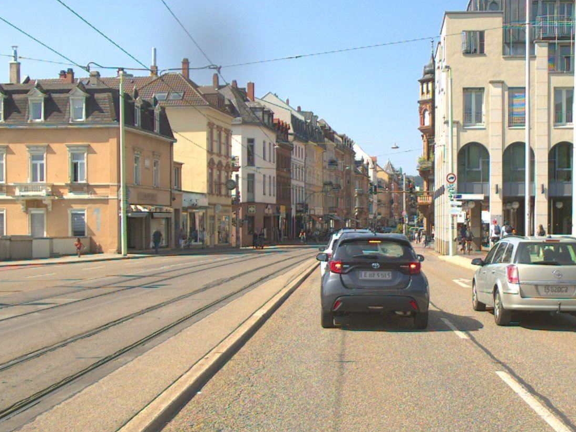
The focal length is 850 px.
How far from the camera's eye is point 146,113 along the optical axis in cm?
6369

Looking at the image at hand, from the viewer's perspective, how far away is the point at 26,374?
895 centimetres

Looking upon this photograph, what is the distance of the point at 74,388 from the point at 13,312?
28.5 ft

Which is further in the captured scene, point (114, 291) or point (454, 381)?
point (114, 291)

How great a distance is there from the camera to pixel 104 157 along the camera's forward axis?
57469mm

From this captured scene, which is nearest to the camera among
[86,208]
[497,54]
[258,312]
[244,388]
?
[244,388]

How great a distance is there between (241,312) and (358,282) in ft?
9.50

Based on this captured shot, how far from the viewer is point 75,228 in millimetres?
57940

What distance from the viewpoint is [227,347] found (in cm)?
1062

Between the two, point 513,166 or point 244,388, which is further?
point 513,166

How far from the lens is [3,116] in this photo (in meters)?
58.8

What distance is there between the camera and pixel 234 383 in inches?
340

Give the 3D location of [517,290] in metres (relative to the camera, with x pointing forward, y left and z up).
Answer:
(13.14, -3.61, -1.12)

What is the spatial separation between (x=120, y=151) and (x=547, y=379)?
46.5 metres

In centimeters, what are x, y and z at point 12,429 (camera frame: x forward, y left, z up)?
(647, 202, -151)

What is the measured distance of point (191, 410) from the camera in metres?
7.31

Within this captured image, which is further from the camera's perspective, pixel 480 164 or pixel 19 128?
pixel 19 128

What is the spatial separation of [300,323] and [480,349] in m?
3.95

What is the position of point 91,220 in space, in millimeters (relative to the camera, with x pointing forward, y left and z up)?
(57538, 12851, -289)

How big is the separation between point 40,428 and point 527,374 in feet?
16.5

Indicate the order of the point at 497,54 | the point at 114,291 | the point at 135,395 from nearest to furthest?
the point at 135,395 → the point at 114,291 → the point at 497,54

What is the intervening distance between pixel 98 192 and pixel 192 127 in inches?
807

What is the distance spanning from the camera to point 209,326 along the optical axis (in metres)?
13.1
